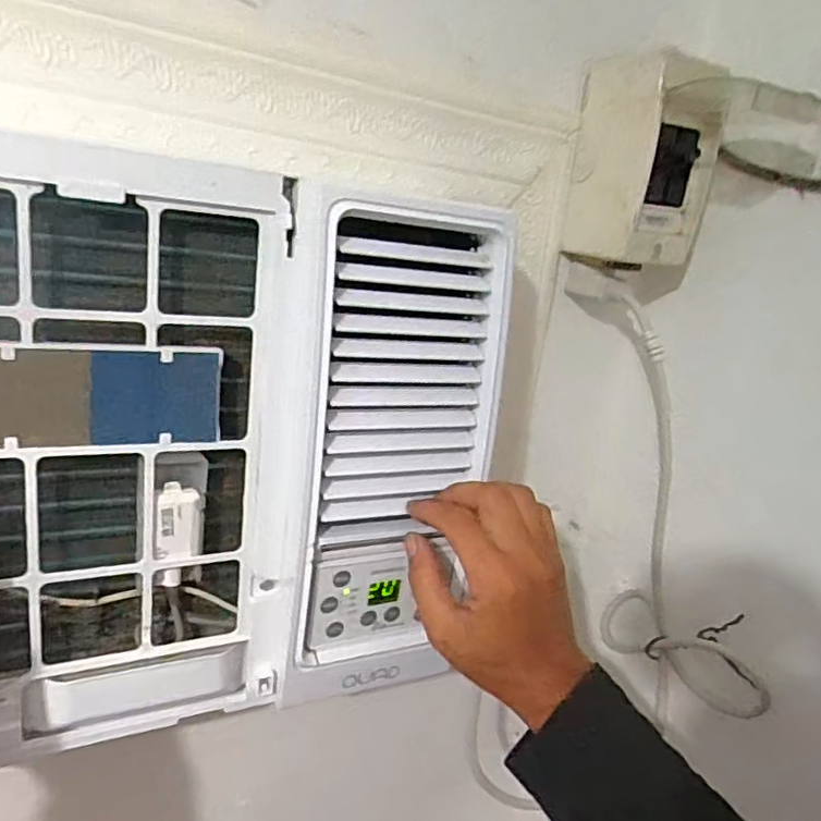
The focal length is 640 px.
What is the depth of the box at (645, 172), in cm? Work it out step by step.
Opposite edges: (664, 49), (626, 268)
Physical size ≈ 17.7 cm
Size in pixels = √((664 - 626)² + (268 - 49)²) = 222 px
Distance = focal length × physical size / size in pixels = 640 × 17.7 / 222 = 51.0 cm
